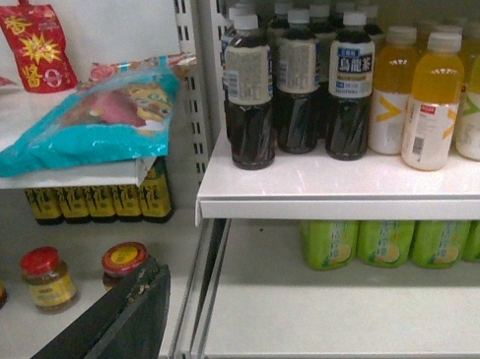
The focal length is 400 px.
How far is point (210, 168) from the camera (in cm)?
58.5
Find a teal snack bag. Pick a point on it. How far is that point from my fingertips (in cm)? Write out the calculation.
Where the fingertips would meet: pixel (324, 266), depth: about 10.0 cm
Teal snack bag: pixel (383, 245), depth: about 73.3 cm
Ahead = object depth - fingertip depth = 73.3 - 10.0 = 63.3 cm
Right of the fingertips: about 16.5 cm
Down from the fingertips: about 10.5 cm
Distance = sqrt(ahead^2 + right^2 + down^2) = sqrt(63.3^2 + 16.5^2 + 10.5^2) = 66.3 cm
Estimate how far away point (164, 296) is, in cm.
10.3
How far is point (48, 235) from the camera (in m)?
0.86
